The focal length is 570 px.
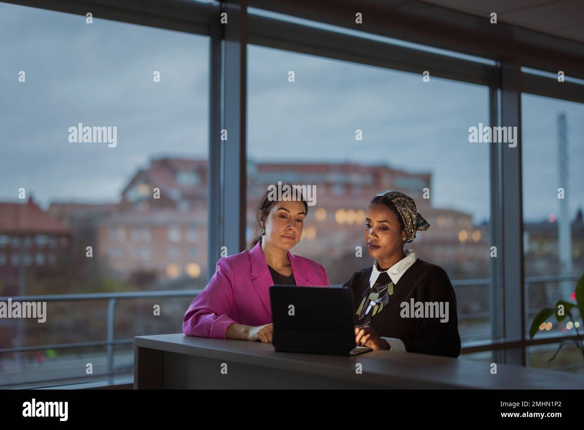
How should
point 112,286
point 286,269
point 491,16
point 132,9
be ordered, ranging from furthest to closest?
1. point 112,286
2. point 491,16
3. point 132,9
4. point 286,269

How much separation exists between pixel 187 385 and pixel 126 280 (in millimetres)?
5897

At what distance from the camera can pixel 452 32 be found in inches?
172

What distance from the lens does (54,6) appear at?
3156 mm

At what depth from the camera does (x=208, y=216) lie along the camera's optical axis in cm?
357

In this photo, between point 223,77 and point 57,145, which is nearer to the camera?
point 223,77

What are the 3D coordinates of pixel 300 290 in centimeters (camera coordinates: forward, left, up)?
(165, -3, -21)

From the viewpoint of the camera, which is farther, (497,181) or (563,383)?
(497,181)

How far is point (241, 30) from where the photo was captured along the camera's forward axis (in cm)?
340

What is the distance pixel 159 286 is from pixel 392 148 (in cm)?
306

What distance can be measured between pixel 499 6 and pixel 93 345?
3406 millimetres

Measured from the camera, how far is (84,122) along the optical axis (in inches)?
123

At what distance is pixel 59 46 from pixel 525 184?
12.1 feet

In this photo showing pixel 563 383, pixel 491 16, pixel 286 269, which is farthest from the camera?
pixel 491 16

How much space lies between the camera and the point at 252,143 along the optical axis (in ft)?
11.6

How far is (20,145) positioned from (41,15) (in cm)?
73

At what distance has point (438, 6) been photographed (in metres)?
3.87

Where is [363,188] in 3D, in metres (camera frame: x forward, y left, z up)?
(7.65, -0.95, 0.36)

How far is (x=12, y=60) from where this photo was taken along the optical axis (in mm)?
3150

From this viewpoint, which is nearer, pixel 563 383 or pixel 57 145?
pixel 563 383

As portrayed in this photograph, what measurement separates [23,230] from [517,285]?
3.75 metres

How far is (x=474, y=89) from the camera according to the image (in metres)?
4.86

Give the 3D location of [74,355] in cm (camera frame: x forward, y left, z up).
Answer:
(488, 185, -119)
